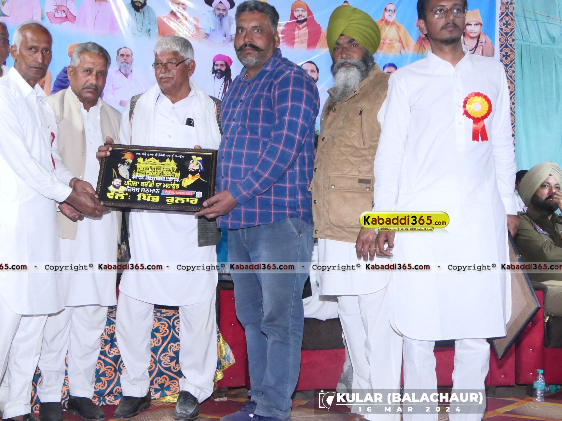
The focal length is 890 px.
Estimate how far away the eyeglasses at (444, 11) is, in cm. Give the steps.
Edges: (431, 13), (466, 11)
Physical size ≈ 13.0 cm
Size in the image = √((466 − 431)² + (13 − 11)²) = 35 px
Depth = focal length × physical size / size in the image = 890 × 13.0 / 35 = 330.6 cm
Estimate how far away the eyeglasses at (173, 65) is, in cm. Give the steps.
Edges: (152, 64), (190, 60)
Physical size ≈ 16.2 cm
Size in the image = √((190 − 152)² + (64 − 60)²) = 38 px
Depth = focal length × physical size / size in the image = 890 × 16.2 / 38 = 379.4 cm
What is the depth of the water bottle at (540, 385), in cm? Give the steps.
Edges: (539, 368), (539, 402)
Physical size ≈ 15.8 cm
Size in the image = 402 − 368 = 34 px
Depth = focal length × physical size / size in the image = 890 × 15.8 / 34 = 413.6 cm
